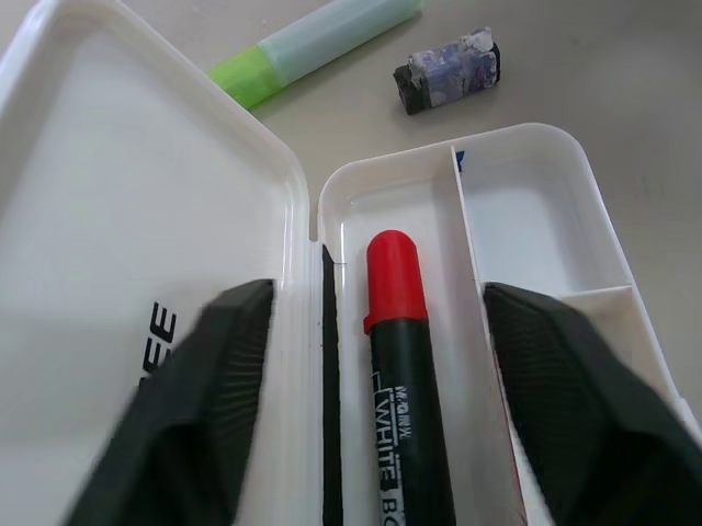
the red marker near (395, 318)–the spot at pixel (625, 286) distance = 7 cm.
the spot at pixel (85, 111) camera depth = 10 cm.
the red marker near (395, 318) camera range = 13 cm.
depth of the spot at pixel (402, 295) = 13 cm.
